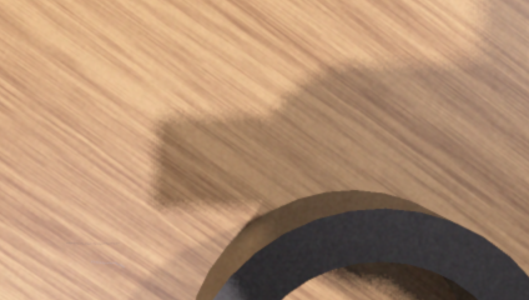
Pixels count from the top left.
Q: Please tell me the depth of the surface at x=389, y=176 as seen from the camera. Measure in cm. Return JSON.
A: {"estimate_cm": 27.8}
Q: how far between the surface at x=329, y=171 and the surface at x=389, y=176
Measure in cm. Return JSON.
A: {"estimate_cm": 1.9}
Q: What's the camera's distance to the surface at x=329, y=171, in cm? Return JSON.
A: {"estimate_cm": 27.6}
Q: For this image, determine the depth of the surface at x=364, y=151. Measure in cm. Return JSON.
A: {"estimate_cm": 27.7}
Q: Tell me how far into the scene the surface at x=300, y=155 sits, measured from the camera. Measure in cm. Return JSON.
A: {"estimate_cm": 27.6}
